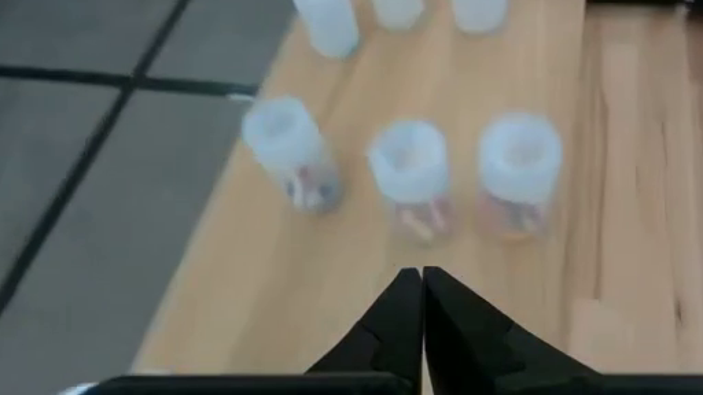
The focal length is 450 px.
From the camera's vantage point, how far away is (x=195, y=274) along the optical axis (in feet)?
0.789

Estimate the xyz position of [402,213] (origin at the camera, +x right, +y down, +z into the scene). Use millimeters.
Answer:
(24, 7, 202)

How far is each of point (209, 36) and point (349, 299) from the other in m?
1.889

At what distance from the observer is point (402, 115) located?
0.256 meters

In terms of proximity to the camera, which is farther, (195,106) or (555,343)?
(195,106)

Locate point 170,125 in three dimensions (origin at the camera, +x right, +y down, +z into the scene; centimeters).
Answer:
(-65.6, -26.2, 166.8)

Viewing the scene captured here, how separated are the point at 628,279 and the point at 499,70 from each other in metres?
0.192

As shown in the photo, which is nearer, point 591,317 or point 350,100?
point 350,100

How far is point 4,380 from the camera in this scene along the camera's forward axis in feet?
4.365

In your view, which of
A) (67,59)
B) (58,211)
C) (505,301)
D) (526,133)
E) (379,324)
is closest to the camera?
(379,324)

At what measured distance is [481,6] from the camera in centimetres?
25.9

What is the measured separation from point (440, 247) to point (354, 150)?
0.077 metres

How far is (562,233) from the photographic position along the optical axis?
20.1 cm

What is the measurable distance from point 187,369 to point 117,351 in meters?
1.267

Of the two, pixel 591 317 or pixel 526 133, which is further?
pixel 591 317

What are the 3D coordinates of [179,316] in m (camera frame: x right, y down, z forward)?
(-0.088, 0.061, 0.231)

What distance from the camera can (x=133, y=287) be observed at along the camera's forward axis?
1370mm

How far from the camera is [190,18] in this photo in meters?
1.953

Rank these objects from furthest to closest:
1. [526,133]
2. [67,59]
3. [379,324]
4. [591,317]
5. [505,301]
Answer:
[67,59]
[591,317]
[505,301]
[526,133]
[379,324]

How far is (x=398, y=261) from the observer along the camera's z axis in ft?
0.720

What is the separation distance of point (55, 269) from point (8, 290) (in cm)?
16.4

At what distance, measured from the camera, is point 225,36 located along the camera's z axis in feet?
6.056

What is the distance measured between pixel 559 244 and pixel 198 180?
1448mm
